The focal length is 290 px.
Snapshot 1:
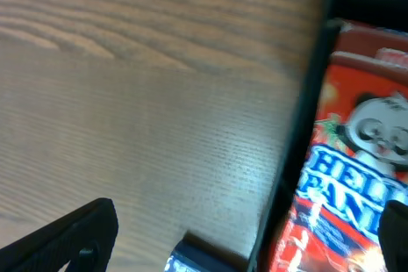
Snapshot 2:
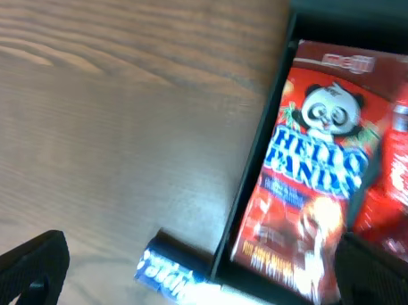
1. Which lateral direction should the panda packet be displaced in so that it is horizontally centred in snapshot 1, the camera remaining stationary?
left
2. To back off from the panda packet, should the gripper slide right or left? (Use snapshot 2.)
left
